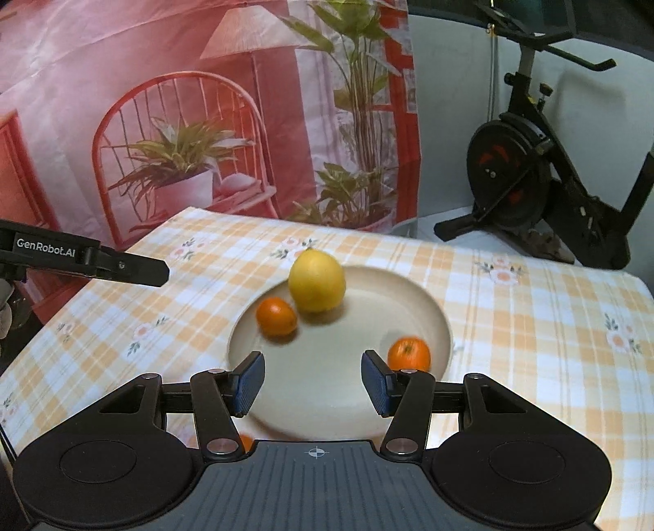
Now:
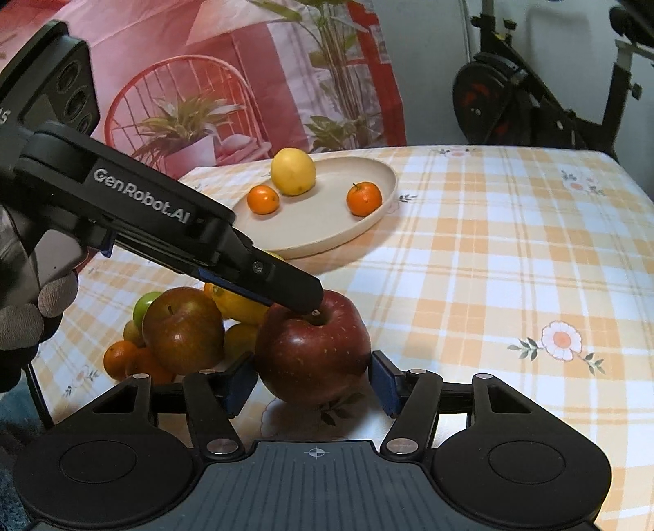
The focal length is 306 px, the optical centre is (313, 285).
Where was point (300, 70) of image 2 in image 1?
[321, 108]
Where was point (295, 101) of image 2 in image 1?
[310, 143]
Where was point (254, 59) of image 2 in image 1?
[273, 88]
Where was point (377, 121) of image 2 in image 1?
[392, 176]
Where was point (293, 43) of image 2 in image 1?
[319, 76]
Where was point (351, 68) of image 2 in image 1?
[376, 114]
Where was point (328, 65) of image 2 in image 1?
[352, 107]
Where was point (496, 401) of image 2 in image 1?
on the gripper
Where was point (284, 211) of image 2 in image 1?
[302, 338]
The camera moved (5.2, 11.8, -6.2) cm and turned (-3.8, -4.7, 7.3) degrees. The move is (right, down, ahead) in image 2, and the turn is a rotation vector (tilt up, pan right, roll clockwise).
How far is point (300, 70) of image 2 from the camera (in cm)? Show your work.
Same point in image 1: (321, 108)
Lens distortion: too large to triangulate
Depth by eye ≈ 70.8 cm
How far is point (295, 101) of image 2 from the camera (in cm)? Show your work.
Same point in image 1: (310, 143)
Lens distortion: too large to triangulate
Depth by eye ≈ 75.8 cm
